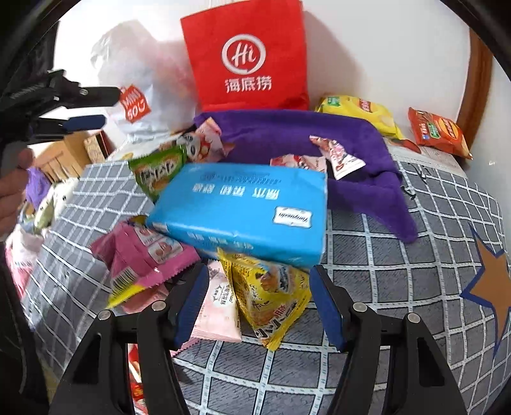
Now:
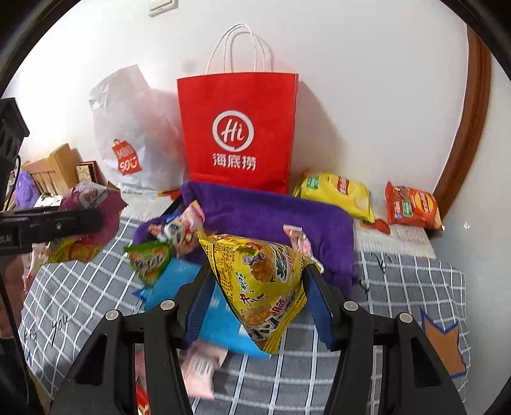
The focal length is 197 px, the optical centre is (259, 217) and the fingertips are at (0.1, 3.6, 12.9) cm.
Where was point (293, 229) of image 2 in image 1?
[321, 138]
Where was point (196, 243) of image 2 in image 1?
[214, 159]
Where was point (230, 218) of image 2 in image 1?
[251, 137]
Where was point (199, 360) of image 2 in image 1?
[219, 285]
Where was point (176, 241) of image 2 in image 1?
[190, 153]
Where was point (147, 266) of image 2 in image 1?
[154, 175]
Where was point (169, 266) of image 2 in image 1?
[181, 171]
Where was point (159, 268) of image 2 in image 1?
[169, 177]
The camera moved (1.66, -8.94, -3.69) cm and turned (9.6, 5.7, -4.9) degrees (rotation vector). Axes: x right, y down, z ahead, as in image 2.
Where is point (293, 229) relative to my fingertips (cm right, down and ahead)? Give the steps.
Match in image 1: (321, 138)
Lens distortion: too large to triangulate
Depth by eye: about 34.8 cm
Right of the camera = (x - centre x) * depth / focal length = (293 - 259) * 34.8 / 197 = 6.0 cm
Down from the camera = (y - centre y) * depth / focal length = (229 - 217) * 34.8 / 197 = 2.1 cm
From the fingertips = (right, down, depth) - fingertips = (6.0, 2.1, 34.8) - (0.1, 3.6, 12.9) = (5.9, -1.5, 21.9) cm
Between the fingers? no
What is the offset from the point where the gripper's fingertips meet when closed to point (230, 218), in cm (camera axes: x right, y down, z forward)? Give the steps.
Match in image 1: (251, 137)
Lens distortion: too large to triangulate
Depth by eye: about 38.5 cm
Right of the camera = (x - centre x) * depth / focal length = (230 - 259) * 38.5 / 197 = -5.7 cm
Down from the camera = (y - centre y) * depth / focal length = (218 - 217) * 38.5 / 197 = 0.2 cm
From the fingertips = (right, down, depth) - fingertips = (-5.7, 0.2, 38.5) - (0.1, 3.6, 12.9) = (-5.8, -3.4, 25.6) cm
Between the fingers? no
